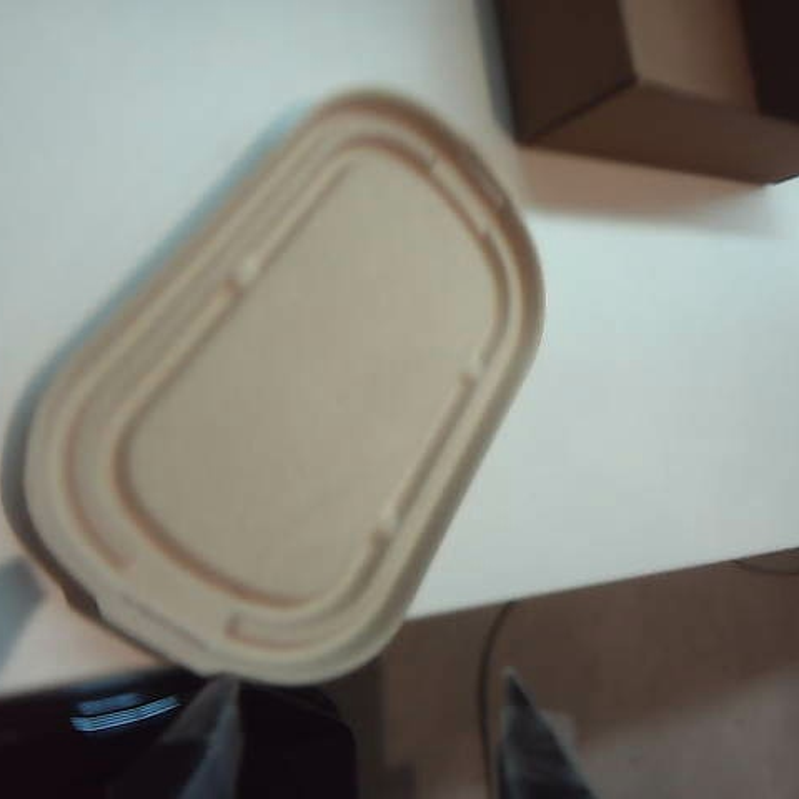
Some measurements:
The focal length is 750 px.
How much left-right adjustment before the fingers are lined up with the lid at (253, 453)? Measure in inches. No need to be exact. Tell me briefly.

Probably 2 in left.

How far in front of the end effector tip, along its axis, is the lid? Measure in inches. No need to be exact. Tell me briefly.

Around 5 in to go.

